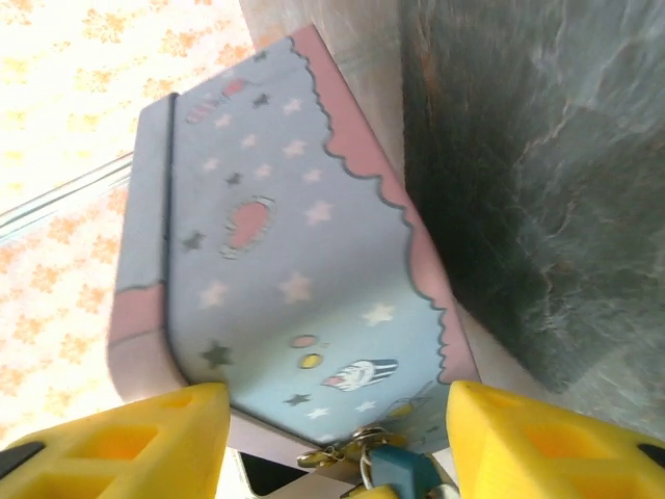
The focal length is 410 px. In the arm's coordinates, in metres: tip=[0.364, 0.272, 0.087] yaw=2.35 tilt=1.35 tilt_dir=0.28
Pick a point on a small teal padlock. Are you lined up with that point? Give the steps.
Small teal padlock: at (400, 470)
Going straight down, the gripper lands at: (600, 272)
Error right in the picture ≈ 0.035 m (as if seen from straight overhead; perspective puts the point's pixel left of the landing spot)
Error up in the picture ≈ -0.032 m
Picture right, in the arm's axes = (cos(yaw), sin(yaw)) = (cos(2.35), sin(2.35)) = (-0.703, 0.711)
Picture up, in the arm's axes = (-sin(yaw), cos(yaw)) = (-0.711, -0.703)
Move = error right × picture right + error up × picture up = 0.035 × (-0.703, 0.711) + (-0.032) × (-0.711, -0.703) = (-0.002, 0.047) m
New position = tip + move = (0.364, 0.272) + (-0.002, 0.047) = (0.362, 0.319) m
Distance to move = √((-0.002)² + 0.047²) = 0.047 m
Lined up (within 0.02 m)? 0.047 ≥ 0.02, so no
